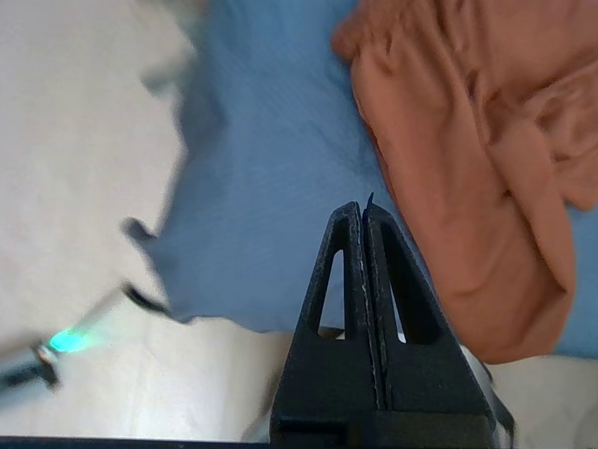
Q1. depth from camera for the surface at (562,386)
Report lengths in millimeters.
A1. 1071 mm.

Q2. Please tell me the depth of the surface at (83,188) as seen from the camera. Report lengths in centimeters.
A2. 95.7 cm.

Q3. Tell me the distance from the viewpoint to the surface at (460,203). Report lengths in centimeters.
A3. 43.2 cm.

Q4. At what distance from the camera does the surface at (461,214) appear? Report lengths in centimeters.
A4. 43.5 cm.

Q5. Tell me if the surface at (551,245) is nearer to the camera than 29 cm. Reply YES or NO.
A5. NO.

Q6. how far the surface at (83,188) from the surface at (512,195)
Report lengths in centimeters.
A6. 90.2 cm.

